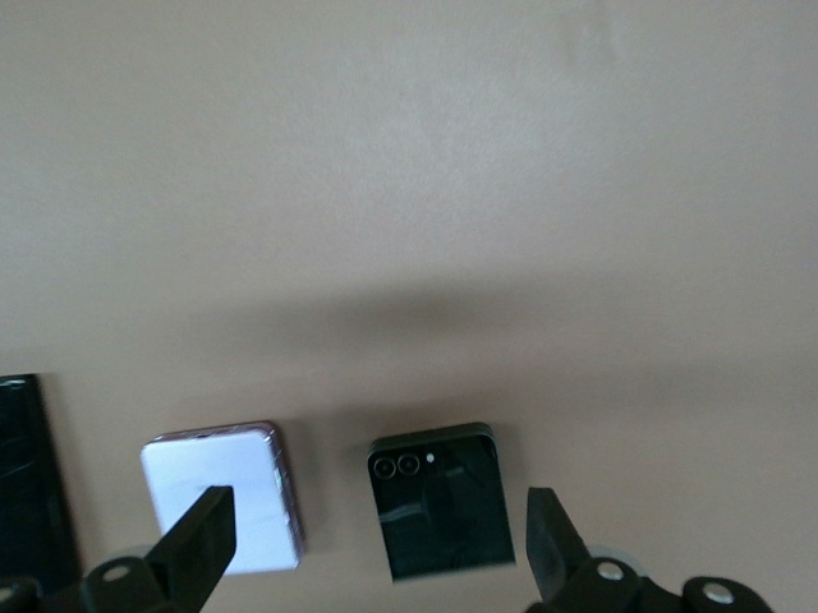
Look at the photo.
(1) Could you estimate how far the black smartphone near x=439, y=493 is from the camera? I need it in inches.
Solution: 10.7
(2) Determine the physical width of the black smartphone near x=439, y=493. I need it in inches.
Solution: 2.7
